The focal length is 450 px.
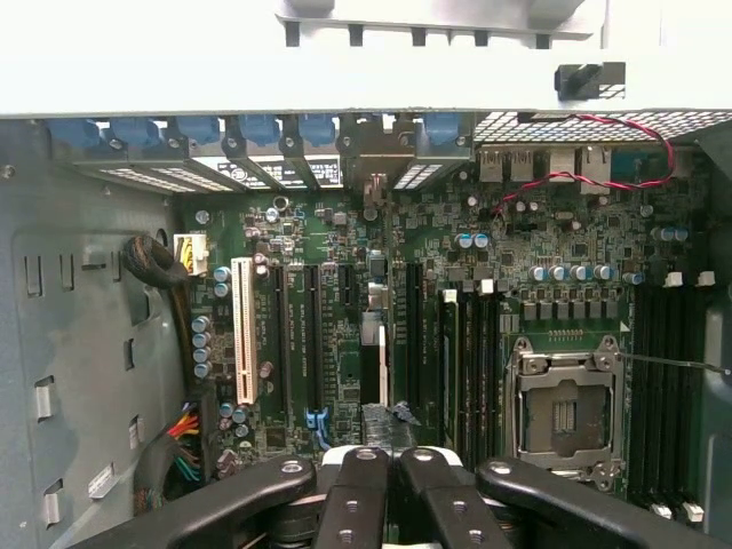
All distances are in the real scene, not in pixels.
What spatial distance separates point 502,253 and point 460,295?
1.61 inches

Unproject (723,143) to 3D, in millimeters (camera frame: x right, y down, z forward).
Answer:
(171, -65, 212)

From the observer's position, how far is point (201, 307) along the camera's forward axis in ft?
0.886

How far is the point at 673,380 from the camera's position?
283mm

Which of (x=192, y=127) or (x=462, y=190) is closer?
(x=192, y=127)

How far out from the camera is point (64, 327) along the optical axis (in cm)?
16.5

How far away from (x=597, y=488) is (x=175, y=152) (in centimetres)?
30.9

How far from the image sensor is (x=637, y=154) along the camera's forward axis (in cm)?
26.4

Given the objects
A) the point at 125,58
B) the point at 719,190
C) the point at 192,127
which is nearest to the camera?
the point at 125,58

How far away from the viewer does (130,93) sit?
116 millimetres

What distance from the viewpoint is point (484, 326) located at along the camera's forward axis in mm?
274

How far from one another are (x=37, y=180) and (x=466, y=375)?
0.763 feet

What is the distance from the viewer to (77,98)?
11.6cm

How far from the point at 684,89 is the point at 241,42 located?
242mm

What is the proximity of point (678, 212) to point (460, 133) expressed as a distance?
0.199 metres

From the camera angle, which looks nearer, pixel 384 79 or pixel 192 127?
pixel 384 79

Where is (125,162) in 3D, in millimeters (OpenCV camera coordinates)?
(-86, -42, 161)

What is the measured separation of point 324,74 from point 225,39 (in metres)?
0.197

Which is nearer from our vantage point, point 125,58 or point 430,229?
point 125,58

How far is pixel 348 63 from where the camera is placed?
118mm

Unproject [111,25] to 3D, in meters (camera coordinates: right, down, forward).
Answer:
(-0.154, -0.155, 0.271)

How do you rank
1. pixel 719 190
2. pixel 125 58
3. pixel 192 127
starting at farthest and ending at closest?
pixel 719 190 > pixel 192 127 > pixel 125 58

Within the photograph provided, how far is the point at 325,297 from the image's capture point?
0.273 metres
